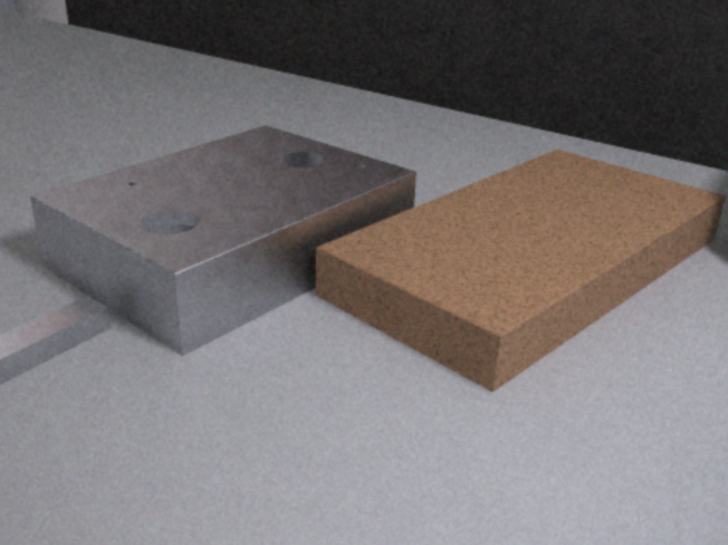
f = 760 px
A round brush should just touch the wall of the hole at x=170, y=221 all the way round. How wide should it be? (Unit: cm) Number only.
3.4
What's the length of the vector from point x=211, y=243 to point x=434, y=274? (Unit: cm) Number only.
12.2
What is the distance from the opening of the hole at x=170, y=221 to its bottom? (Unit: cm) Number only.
0.9
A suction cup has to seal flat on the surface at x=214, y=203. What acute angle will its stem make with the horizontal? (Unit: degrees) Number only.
90
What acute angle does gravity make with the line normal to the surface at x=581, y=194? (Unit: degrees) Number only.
0
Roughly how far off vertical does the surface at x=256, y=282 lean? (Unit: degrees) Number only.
0
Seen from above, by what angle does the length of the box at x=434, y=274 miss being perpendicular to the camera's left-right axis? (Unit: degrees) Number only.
43
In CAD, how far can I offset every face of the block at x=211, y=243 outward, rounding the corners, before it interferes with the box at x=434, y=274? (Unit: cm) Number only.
0.8
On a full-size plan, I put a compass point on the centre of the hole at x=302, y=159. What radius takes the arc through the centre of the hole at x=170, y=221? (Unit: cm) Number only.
12.8
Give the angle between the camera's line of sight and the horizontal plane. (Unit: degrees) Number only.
28
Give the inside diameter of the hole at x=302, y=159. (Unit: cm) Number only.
3.2
